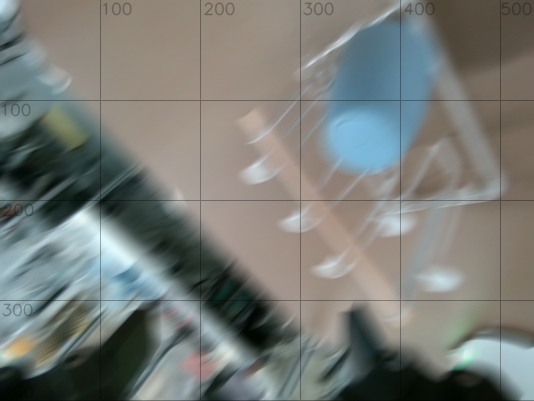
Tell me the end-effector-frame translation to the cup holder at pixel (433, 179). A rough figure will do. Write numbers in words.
Twenty-one centimetres right, seven centimetres up, twenty-four centimetres forward.
